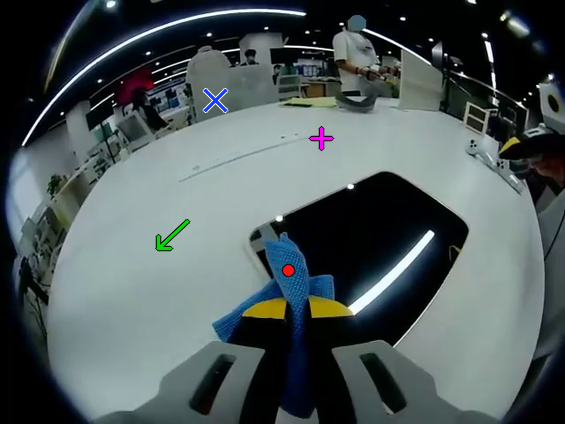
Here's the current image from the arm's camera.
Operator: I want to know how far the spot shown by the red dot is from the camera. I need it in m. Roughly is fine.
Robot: 0.12
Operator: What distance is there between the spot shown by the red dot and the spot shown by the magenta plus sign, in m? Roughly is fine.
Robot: 0.34
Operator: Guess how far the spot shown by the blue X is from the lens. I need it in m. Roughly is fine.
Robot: 0.75
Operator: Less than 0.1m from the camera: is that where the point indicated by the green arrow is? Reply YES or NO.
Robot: NO
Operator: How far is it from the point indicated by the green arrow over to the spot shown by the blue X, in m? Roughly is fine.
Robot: 0.87
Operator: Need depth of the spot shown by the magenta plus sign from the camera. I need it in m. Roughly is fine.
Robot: 0.38
